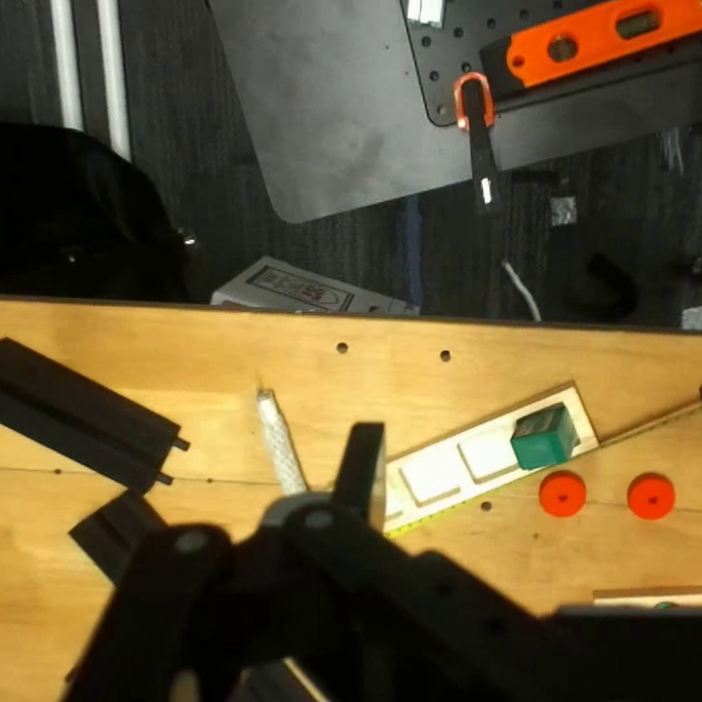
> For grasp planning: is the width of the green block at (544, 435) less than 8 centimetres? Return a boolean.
true
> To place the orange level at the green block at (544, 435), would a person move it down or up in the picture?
down
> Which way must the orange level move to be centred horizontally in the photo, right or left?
left
